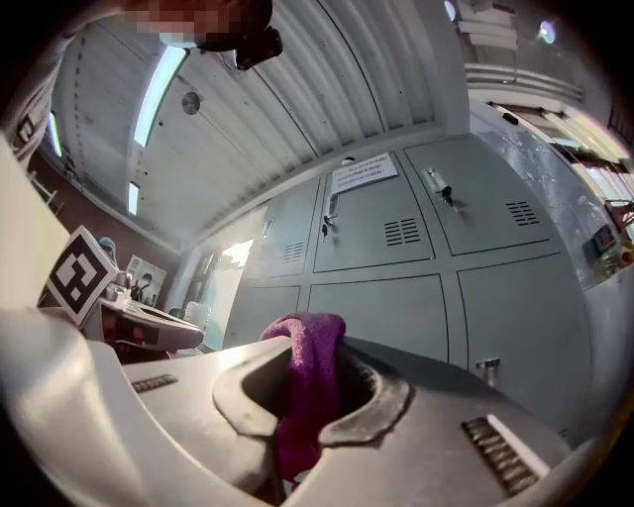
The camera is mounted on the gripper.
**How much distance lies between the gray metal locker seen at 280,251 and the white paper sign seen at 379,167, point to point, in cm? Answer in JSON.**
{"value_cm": 41.7}

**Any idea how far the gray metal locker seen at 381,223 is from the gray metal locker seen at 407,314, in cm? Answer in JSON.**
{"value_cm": 20.5}

